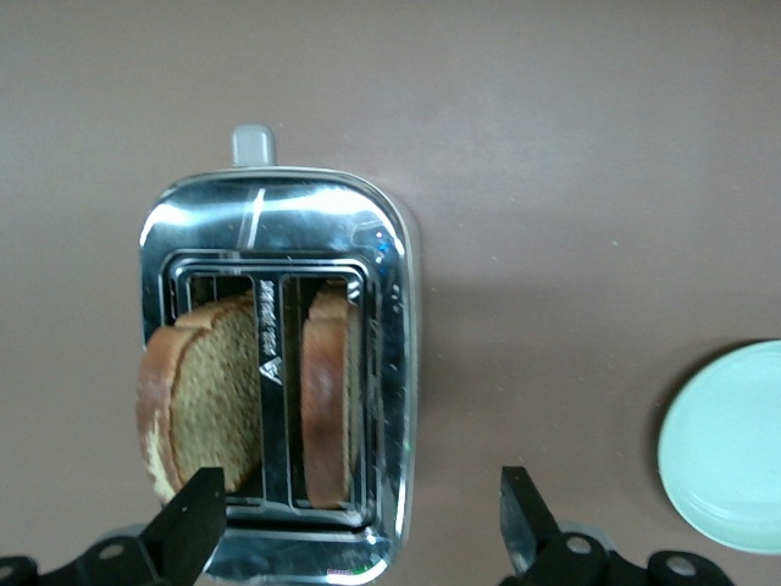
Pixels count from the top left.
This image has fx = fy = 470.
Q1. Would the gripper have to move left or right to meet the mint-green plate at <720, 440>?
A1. right

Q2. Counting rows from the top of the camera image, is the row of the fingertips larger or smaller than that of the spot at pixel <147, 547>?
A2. smaller

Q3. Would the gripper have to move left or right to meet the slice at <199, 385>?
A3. left

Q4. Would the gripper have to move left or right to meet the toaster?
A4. left

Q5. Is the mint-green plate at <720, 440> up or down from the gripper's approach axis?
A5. down

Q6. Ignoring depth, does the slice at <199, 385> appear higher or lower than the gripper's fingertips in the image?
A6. higher

